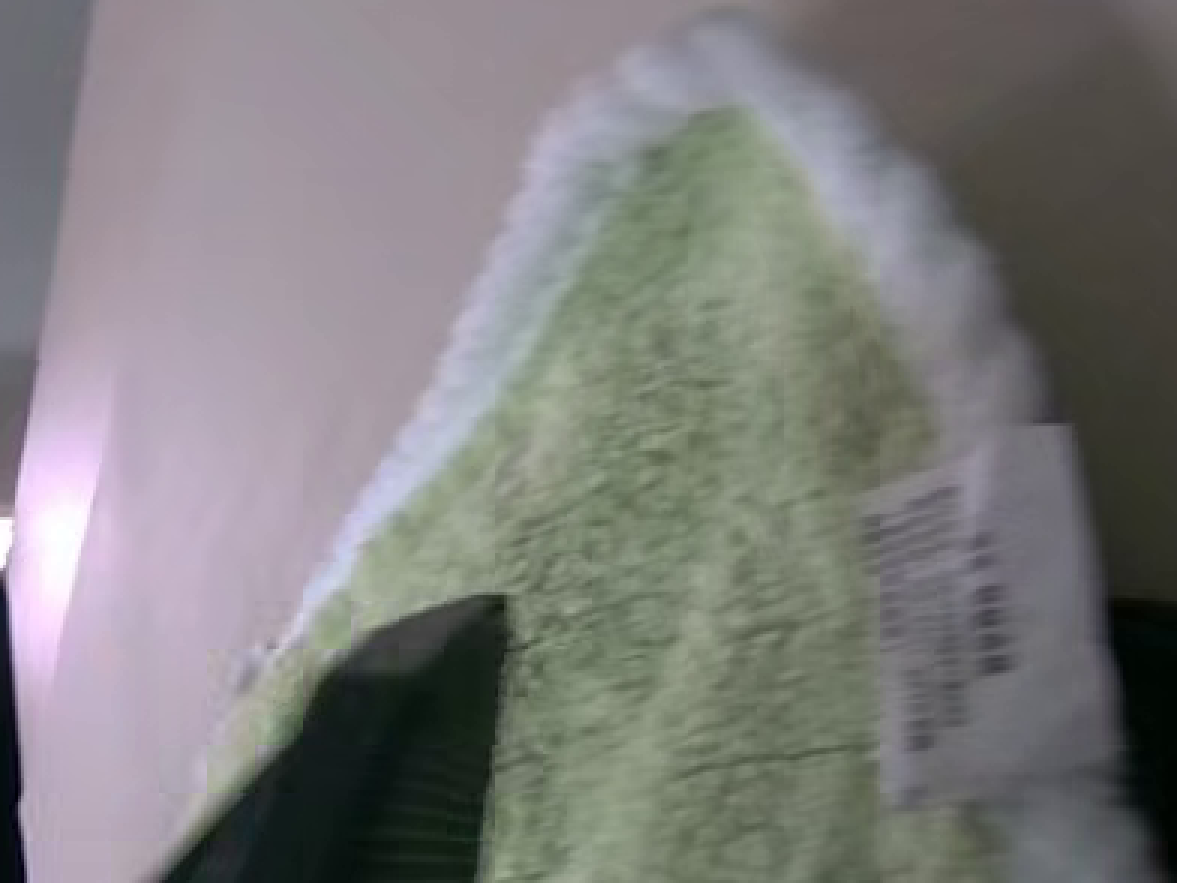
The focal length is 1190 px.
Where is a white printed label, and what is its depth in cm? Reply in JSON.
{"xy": [998, 677], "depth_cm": 7.6}
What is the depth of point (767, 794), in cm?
10.5
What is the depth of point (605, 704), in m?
0.126
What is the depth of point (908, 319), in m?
0.091
